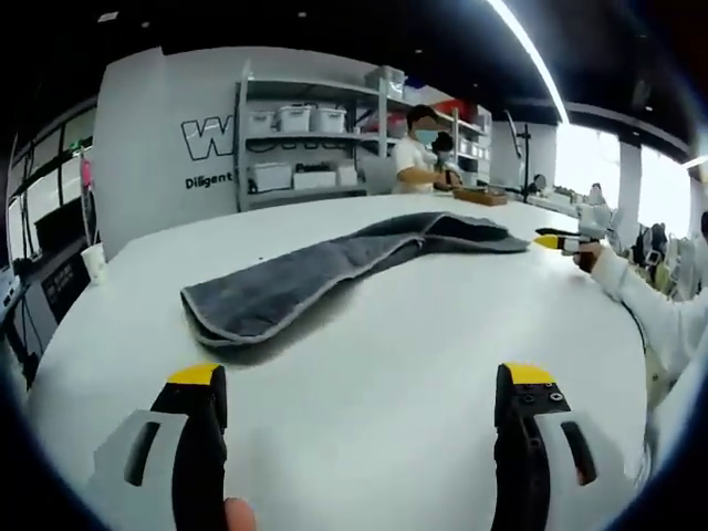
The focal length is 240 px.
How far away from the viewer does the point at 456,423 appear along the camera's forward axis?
12.7 centimetres

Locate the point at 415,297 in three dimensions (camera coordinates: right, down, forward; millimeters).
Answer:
(71, 41, 288)

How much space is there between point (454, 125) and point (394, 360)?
3.948 meters

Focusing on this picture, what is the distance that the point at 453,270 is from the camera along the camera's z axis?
0.360m

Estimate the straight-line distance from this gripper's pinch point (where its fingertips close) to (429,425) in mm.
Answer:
79

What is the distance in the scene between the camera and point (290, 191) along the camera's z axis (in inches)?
82.62

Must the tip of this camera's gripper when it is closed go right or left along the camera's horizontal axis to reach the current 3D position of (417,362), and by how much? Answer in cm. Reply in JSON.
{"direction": "right", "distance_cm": 5.4}

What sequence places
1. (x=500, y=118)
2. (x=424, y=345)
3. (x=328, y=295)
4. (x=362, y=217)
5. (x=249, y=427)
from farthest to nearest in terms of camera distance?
(x=500, y=118), (x=362, y=217), (x=328, y=295), (x=424, y=345), (x=249, y=427)

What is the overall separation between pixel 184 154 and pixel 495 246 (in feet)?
8.832

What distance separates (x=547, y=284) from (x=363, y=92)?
2607 millimetres

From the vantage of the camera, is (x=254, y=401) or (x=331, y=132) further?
(x=331, y=132)

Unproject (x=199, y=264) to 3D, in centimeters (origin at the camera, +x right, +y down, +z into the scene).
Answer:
(-30.9, 0.0, 38.1)

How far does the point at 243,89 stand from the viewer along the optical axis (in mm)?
1377

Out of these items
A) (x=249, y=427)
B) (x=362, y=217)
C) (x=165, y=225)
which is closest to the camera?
(x=249, y=427)

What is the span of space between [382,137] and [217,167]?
1809mm

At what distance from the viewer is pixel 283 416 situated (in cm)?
13.6

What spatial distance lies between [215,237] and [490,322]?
2.117 ft

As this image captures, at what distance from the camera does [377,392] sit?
16.0 cm

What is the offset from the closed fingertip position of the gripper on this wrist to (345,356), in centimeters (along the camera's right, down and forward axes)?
(-0.9, 3.1, 7.2)

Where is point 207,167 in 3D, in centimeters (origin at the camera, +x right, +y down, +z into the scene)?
(-159.2, -102.1, 194.2)

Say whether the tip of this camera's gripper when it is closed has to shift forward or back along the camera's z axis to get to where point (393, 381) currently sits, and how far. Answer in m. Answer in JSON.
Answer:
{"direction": "forward", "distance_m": 0.045}

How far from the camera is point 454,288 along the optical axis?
1.013 ft

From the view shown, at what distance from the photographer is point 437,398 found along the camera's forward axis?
15.0cm

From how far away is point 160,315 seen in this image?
8.88 inches

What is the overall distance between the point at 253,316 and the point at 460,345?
0.201 m

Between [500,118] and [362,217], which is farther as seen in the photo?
[500,118]
